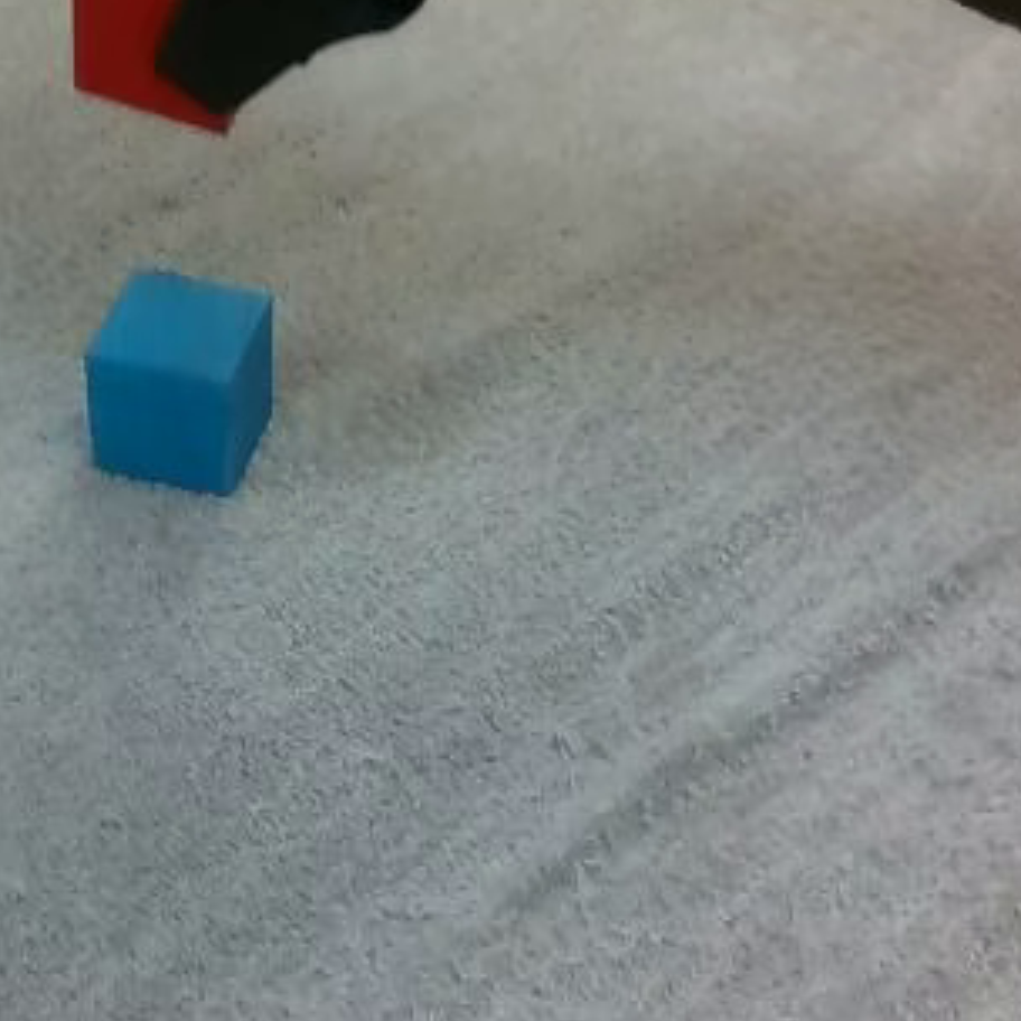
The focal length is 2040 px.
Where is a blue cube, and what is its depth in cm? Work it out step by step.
Position in the image: (176, 364)
Edge pixels: (158, 483), (199, 278)
Span in the image = √((199 − 158)² + (483 − 278)²) = 209 px
Actual span ≈ 5.5 cm
Depth = focal length × actual span ÷ span in the image = 2040 × 5.5 ÷ 209 = 53.7 cm
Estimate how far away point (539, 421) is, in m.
0.572
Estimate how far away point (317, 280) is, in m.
0.612
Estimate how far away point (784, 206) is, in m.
0.646
